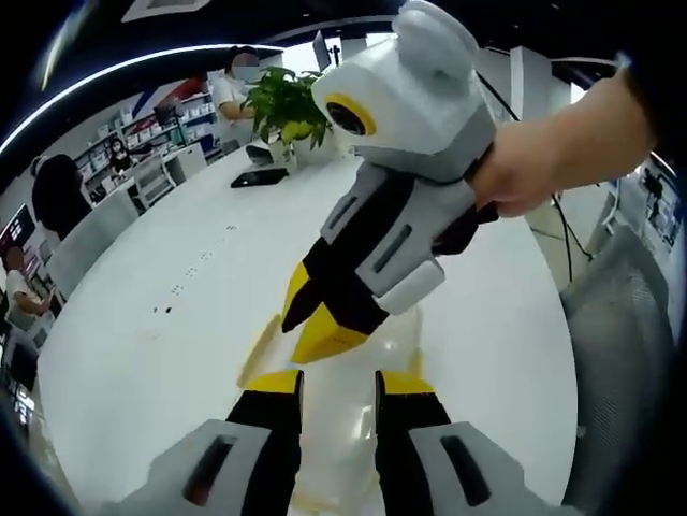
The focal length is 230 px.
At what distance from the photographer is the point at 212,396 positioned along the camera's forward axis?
18.5cm

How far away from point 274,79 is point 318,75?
0.119 m

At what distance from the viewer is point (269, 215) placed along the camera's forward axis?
1.422ft

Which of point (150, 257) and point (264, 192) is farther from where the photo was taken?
point (264, 192)

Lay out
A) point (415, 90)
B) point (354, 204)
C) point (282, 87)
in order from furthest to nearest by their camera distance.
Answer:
point (282, 87)
point (354, 204)
point (415, 90)

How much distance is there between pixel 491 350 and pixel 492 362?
14 millimetres

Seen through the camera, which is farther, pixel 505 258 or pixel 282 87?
pixel 282 87

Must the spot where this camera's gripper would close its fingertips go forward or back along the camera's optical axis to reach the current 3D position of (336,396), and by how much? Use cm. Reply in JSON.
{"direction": "forward", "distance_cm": 6.3}

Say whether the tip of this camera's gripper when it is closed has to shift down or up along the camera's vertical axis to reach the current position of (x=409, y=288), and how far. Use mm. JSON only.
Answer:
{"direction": "up", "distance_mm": 41}

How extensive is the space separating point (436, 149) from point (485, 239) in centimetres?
33.3

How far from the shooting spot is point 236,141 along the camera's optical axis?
116.1cm

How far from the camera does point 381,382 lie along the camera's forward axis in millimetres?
94

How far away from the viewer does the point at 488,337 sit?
208 millimetres

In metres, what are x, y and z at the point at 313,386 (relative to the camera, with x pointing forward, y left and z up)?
(0.196, 0.025, -0.115)

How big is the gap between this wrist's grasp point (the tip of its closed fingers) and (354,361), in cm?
9.9

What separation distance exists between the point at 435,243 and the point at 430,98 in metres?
0.060

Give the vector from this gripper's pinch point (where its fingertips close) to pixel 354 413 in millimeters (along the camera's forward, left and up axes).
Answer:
(49, -15, -82)

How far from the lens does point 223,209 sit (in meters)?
0.492

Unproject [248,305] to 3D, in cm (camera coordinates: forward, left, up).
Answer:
(27.3, 11.8, -5.1)

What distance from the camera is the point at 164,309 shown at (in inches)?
10.90

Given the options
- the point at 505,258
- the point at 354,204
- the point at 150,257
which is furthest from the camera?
the point at 150,257

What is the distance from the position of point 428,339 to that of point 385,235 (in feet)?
0.534

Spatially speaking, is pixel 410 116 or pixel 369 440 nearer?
pixel 410 116

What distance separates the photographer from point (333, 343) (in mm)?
110

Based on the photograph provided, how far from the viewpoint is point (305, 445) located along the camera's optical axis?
152mm

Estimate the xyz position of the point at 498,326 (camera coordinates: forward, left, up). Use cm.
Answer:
(21.5, -18.8, -7.1)

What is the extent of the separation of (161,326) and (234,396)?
17.7 cm
